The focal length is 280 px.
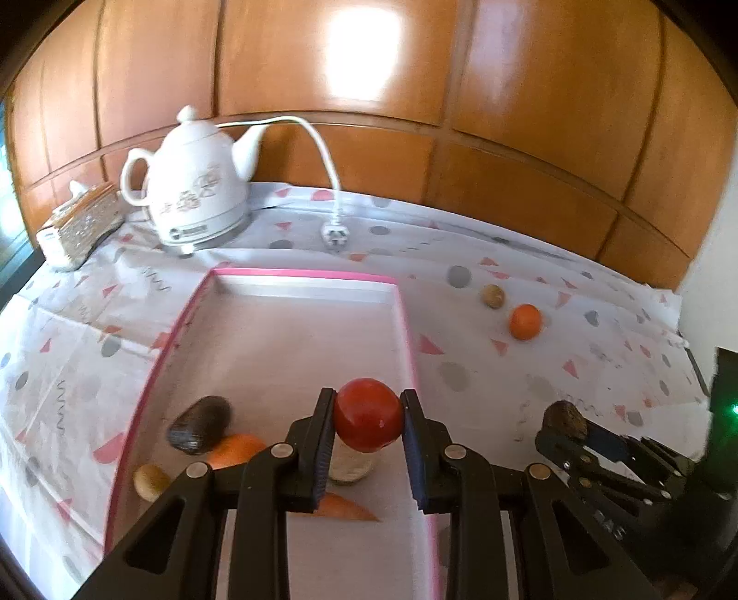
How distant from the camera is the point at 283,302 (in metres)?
0.263

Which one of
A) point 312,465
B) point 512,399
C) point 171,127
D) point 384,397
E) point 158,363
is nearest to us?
point 312,465

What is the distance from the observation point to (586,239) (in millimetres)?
410

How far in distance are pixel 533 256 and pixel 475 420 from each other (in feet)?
1.183

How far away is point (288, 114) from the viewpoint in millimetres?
345

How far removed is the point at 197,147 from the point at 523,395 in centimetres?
45.0

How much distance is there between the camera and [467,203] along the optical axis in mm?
420

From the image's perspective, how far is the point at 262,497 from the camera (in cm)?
5.4

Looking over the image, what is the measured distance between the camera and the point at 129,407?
0.539ft

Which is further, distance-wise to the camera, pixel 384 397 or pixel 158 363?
pixel 158 363

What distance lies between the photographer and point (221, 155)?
275mm

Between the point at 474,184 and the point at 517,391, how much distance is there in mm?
333

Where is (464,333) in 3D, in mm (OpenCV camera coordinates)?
(98, 12, 271)

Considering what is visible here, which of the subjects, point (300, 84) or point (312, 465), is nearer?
point (312, 465)

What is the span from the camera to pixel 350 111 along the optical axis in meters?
0.339

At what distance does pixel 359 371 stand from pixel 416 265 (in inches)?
6.35

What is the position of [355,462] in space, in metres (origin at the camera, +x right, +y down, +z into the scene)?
(-0.006, 0.078, 0.143)
